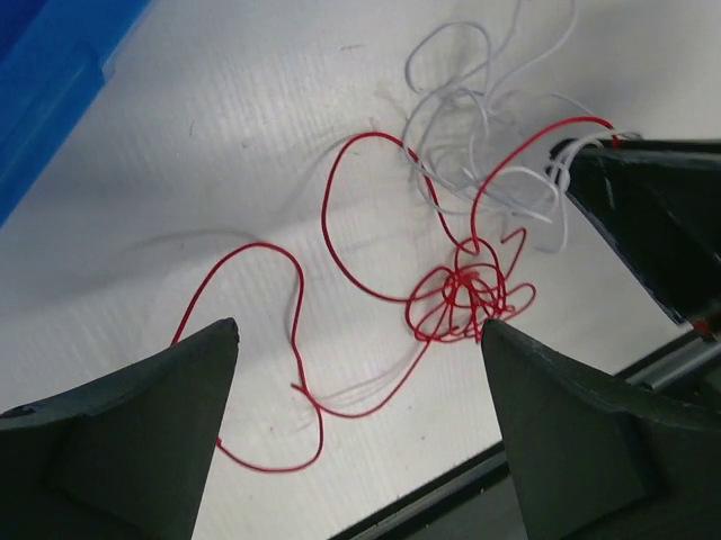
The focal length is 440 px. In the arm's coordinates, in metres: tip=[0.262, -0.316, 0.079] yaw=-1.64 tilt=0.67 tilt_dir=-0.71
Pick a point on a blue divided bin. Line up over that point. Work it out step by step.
Blue divided bin: pixel (59, 44)
Spot straight below the gripper: (298, 268)
Error right in the picture ≈ -0.071 m
Error up in the picture ≈ 0.083 m
Picture right, in the arm's axes = (cos(yaw), sin(yaw)) = (cos(-1.64), sin(-1.64)) = (-0.069, -0.998)
Picture up, in the arm's axes = (-sin(yaw), cos(yaw)) = (0.998, -0.069)
Move = error right · picture right + error up · picture up = -0.071 · (-0.069, -0.998) + 0.083 · (0.998, -0.069) = (0.088, 0.065) m
Target = tip + move = (0.262, -0.316) + (0.088, 0.065) = (0.350, -0.251) m
Length of the move = √(0.088² + 0.065²) = 0.109 m
Lined up to begin with (within 0.02 m)? 0.109 ≥ 0.02, so no
